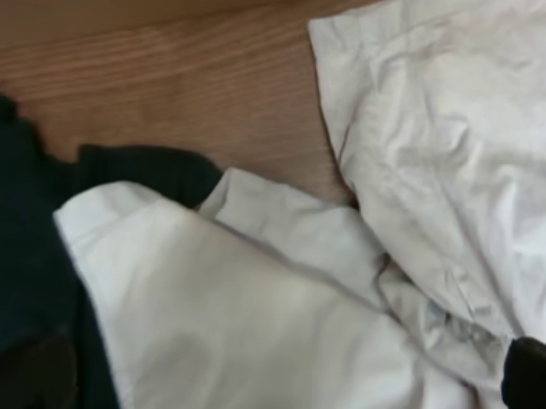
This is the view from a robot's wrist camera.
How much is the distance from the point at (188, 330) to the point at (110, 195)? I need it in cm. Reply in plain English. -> Straight-line distance, the point at (188, 330) to the point at (110, 195): 11.0 cm.
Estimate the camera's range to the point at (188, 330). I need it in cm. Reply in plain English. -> As far as I can tell, the point at (188, 330) is 30.4 cm from the camera.
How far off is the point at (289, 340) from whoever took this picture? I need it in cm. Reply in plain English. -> The estimated depth of the point at (289, 340) from the camera is 30.6 cm.
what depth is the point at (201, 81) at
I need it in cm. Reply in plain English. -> Measured from the camera, the point at (201, 81) is 35.7 cm away.
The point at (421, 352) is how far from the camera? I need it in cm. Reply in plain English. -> The distance between the lens and the point at (421, 352) is 30.4 cm.
